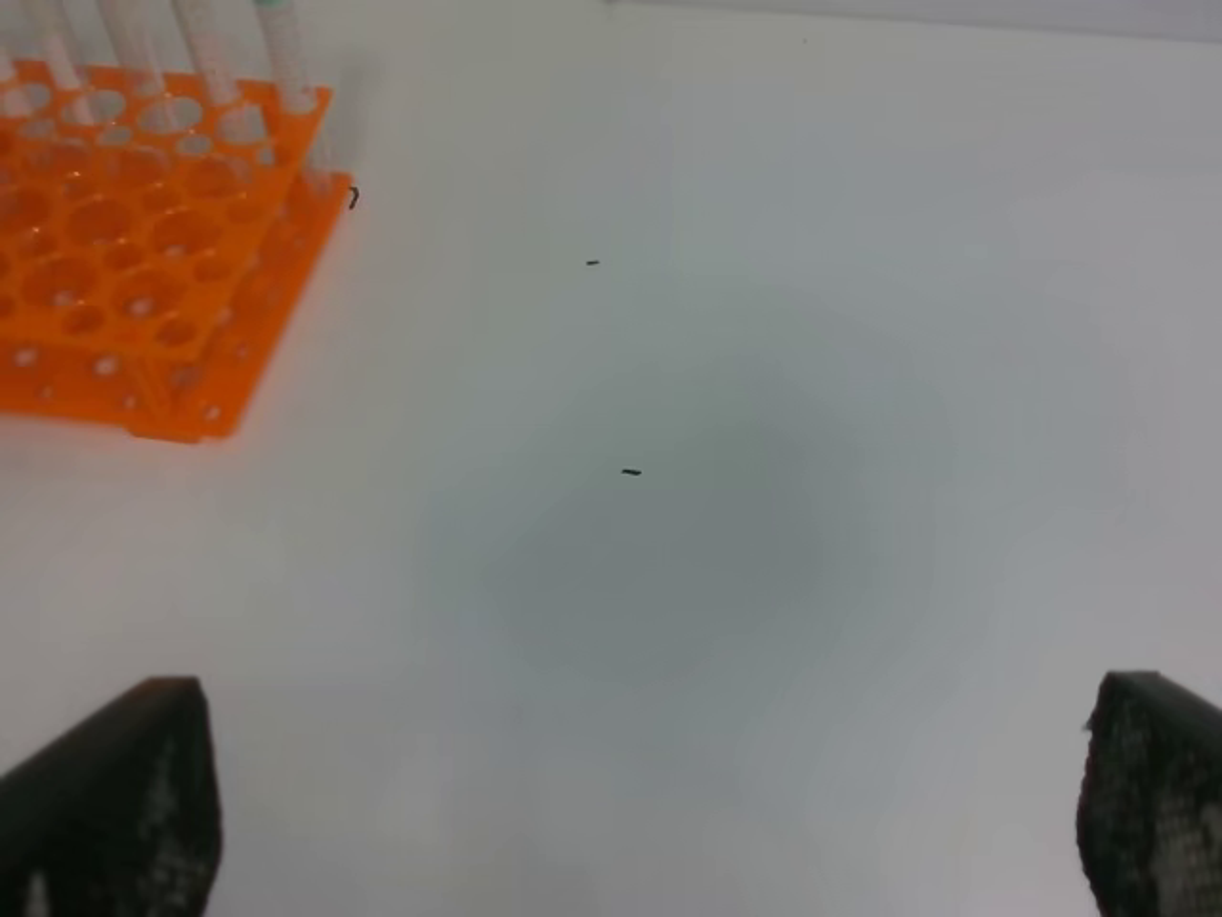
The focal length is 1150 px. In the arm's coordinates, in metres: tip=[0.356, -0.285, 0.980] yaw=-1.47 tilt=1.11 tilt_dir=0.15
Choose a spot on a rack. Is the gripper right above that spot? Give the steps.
Rack: pixel (146, 266)
Spot straight below the gripper: below the picture
Error right in the picture ≈ -0.210 m
Error up in the picture ≈ 0.320 m
Picture right, in the arm's axes = (cos(yaw), sin(yaw)) = (cos(-1.47), sin(-1.47)) = (0.101, -0.995)
Picture up, in the arm's axes = (-sin(yaw), cos(yaw)) = (0.995, 0.101)
Move = error right × picture right + error up × picture up = -0.210 × (0.101, -0.995) + 0.320 × (0.995, 0.101) = (0.297, 0.241) m
Target = tip + move = (0.356, -0.285) + (0.297, 0.241) = (0.653, -0.044) m
Distance to move = √(0.297² + 0.241²) = 0.382 m
Lined up (within 0.02 m)? 0.382 ≥ 0.02, so no
